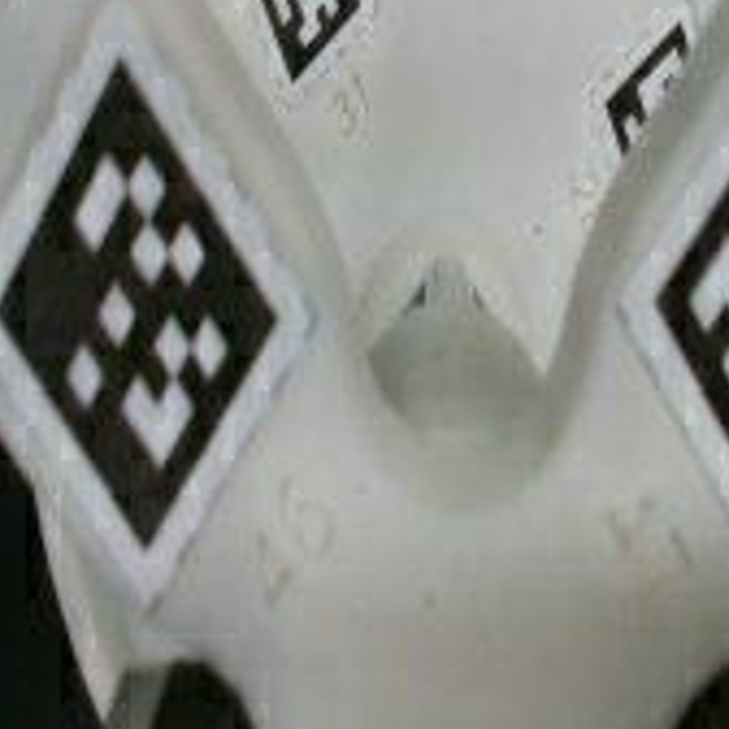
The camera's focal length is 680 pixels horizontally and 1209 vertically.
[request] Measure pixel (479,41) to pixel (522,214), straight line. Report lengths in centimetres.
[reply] 2.2
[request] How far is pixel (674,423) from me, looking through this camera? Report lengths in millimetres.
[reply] 54
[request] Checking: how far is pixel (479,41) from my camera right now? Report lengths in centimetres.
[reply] 13.6
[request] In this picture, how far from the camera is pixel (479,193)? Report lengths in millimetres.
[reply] 139
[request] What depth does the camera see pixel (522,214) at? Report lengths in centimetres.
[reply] 13.9
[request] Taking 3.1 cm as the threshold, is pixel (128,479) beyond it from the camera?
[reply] yes
